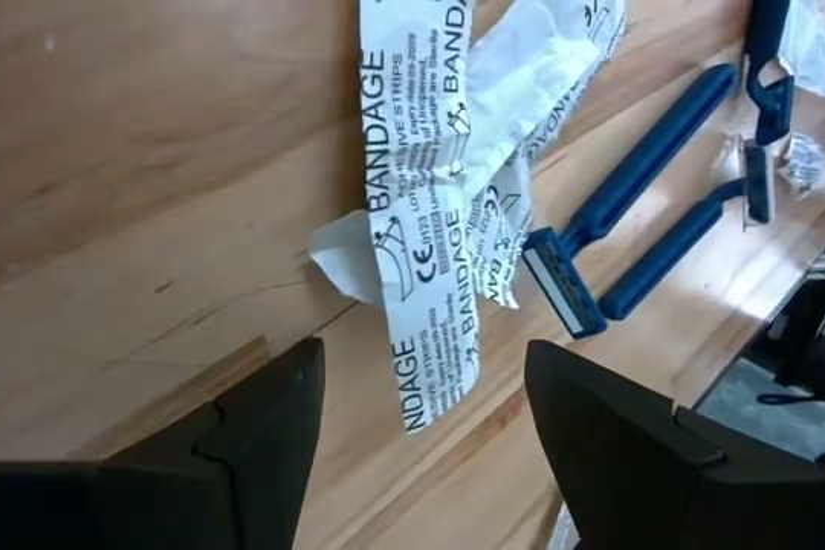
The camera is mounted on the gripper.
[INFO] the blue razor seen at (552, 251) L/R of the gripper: right
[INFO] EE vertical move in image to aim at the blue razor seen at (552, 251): up
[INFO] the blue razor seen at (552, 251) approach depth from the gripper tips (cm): 3.6
